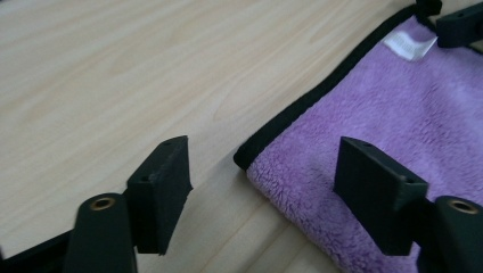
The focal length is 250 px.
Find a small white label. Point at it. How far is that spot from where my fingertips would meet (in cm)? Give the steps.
Where the fingertips would meet: pixel (262, 153), depth ≈ 11.4 cm
Small white label: pixel (411, 49), depth ≈ 17.2 cm
Forward = object depth - fingertip depth = 17.2 - 11.4 = 5.8 cm
Right of the fingertips ≈ 11.0 cm
Down from the fingertips ≈ -6.9 cm
Distance = sqrt(forward^2 + right^2 + down^2) = sqrt(5.8^2 + 11.0^2 + (-6.9)^2) = 14.2 cm
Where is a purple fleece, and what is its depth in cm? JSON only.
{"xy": [404, 105], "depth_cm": 13.9}
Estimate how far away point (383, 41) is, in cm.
17.6
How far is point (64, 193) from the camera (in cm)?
11.3
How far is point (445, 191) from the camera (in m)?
0.100
